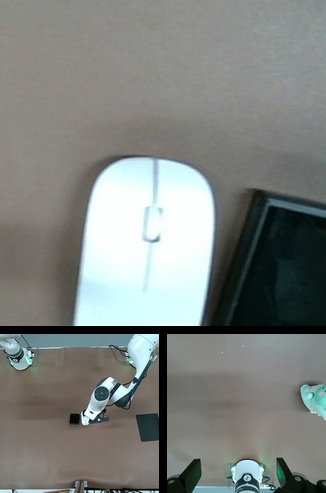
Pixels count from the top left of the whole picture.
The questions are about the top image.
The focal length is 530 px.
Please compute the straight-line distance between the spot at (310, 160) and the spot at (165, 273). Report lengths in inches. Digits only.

3.5

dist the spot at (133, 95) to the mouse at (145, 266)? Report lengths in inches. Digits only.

3.0

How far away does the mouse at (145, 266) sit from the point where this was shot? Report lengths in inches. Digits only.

9.1

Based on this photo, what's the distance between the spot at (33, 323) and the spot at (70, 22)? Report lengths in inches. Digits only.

5.7

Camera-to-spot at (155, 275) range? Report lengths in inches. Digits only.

9.1

